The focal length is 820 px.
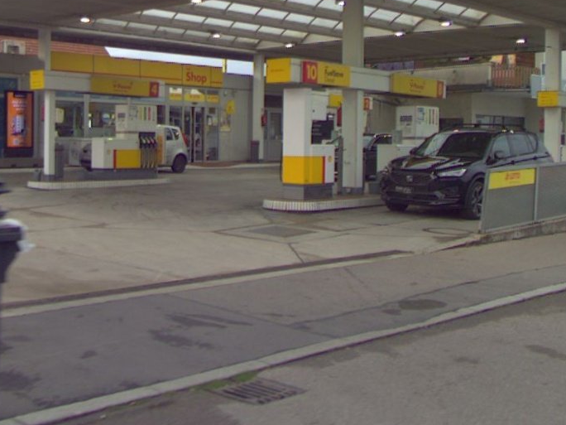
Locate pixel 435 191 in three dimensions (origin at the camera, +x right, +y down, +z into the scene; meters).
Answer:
(2.75, -0.40, 16.26)

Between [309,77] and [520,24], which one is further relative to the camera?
[520,24]

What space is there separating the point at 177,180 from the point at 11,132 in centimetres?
596

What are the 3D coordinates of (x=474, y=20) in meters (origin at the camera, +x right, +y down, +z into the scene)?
(5.96, -5.91, 27.57)

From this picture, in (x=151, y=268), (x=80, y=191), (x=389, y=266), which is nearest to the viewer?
(x=151, y=268)

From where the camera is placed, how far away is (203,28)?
2798 cm

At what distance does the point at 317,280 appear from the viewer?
9518 mm

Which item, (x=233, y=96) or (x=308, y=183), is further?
(x=233, y=96)

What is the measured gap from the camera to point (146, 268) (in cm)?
975

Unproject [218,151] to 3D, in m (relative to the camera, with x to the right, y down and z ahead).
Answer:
(-2.63, -2.37, 33.48)

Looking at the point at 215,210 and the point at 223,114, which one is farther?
the point at 223,114

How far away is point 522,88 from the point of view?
36.5m

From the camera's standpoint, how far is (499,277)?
10543 mm

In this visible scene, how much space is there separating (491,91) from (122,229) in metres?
27.9

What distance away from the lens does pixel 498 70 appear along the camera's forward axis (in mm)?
36721

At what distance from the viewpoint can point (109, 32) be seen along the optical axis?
89.6 ft

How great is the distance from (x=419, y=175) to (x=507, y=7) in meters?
9.53

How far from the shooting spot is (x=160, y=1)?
22.0m

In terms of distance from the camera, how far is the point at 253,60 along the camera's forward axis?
112ft

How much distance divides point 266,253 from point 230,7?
50.9 feet

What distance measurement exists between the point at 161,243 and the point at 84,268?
237 cm

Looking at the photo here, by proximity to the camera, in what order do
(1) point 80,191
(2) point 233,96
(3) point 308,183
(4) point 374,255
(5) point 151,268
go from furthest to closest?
(2) point 233,96 > (1) point 80,191 > (3) point 308,183 > (4) point 374,255 > (5) point 151,268

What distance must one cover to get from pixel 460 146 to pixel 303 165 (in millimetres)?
3665
